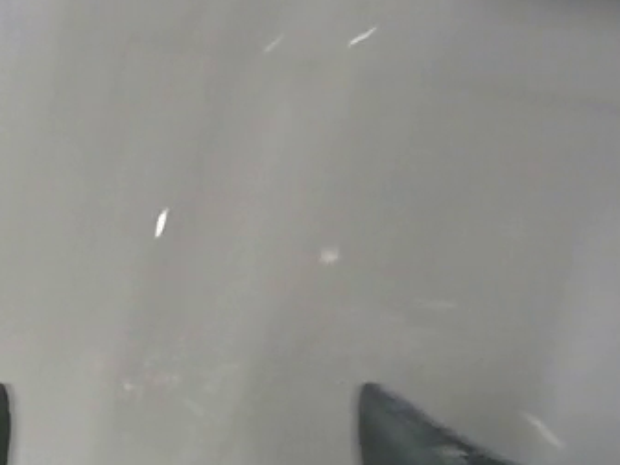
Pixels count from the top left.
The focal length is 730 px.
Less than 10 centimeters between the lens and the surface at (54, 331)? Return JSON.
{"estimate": false}
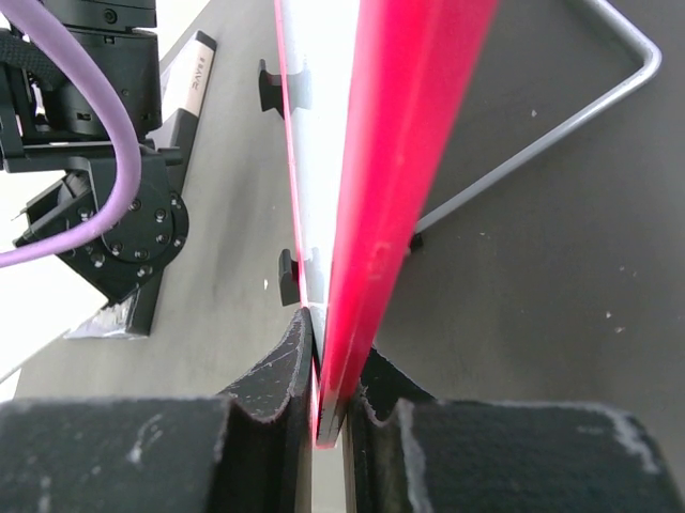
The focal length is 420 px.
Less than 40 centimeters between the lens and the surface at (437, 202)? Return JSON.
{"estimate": true}
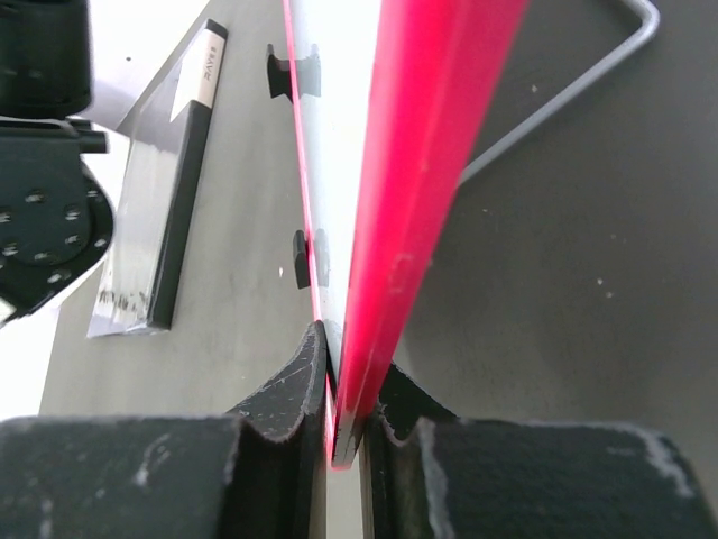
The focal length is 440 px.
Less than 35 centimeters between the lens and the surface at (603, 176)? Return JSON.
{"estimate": true}
